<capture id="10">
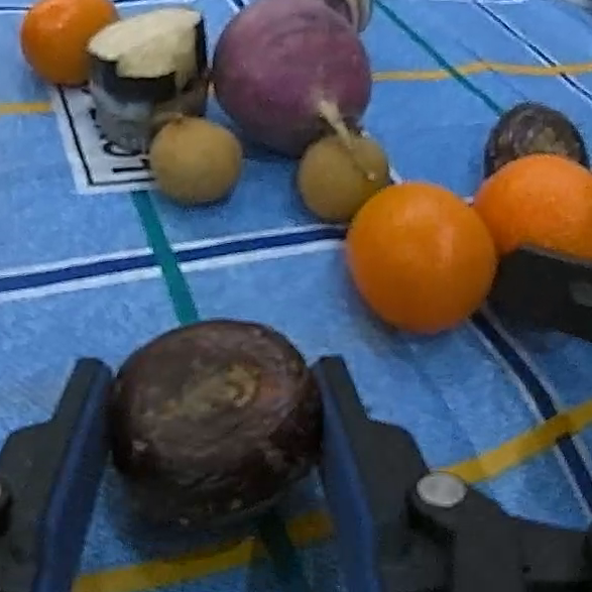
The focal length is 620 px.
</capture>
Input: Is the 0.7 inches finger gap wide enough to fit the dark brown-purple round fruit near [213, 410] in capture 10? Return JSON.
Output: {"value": false}
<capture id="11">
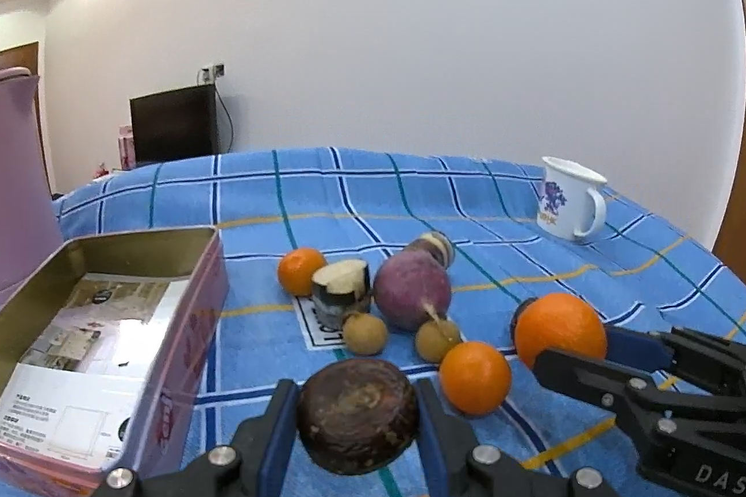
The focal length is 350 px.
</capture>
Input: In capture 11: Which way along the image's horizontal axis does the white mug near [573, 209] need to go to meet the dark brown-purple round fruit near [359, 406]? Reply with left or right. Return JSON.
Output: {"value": "left"}
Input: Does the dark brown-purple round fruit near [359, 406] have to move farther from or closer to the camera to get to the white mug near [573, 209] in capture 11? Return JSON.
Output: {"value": "farther"}
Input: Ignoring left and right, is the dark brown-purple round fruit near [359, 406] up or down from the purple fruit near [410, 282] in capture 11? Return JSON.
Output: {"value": "down"}
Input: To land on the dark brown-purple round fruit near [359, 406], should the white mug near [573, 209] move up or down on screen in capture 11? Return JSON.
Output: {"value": "down"}
